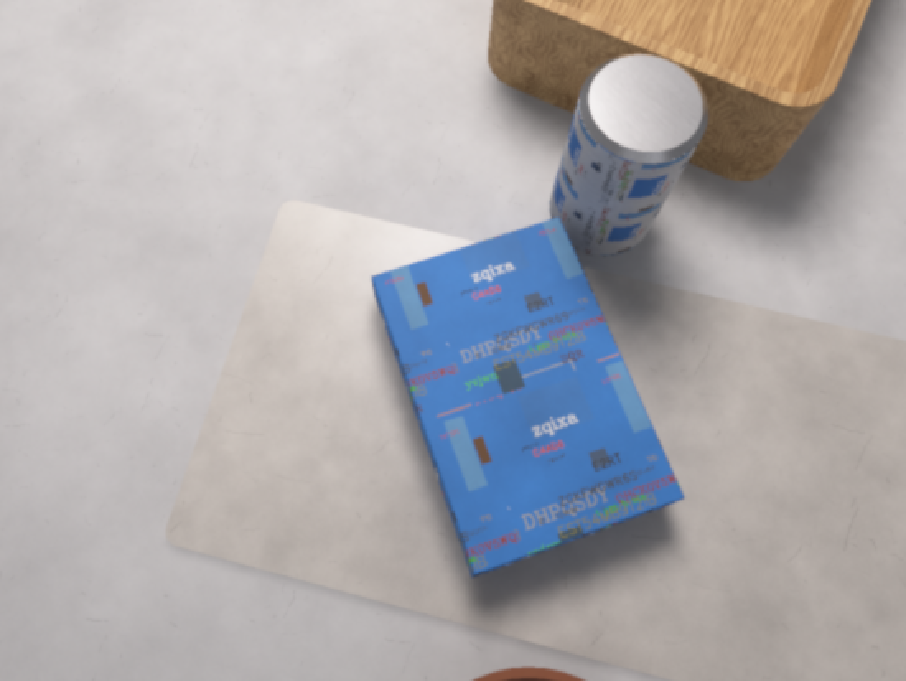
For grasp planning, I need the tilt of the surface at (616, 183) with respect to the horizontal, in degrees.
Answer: 90 degrees
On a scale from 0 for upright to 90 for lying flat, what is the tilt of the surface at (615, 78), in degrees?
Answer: 90 degrees
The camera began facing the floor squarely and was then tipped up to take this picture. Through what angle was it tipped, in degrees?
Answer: 18 degrees
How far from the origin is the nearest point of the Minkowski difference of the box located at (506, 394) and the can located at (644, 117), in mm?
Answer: 6mm
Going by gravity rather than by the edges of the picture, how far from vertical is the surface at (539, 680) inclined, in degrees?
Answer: 24 degrees
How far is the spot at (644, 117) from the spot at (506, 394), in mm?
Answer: 163mm
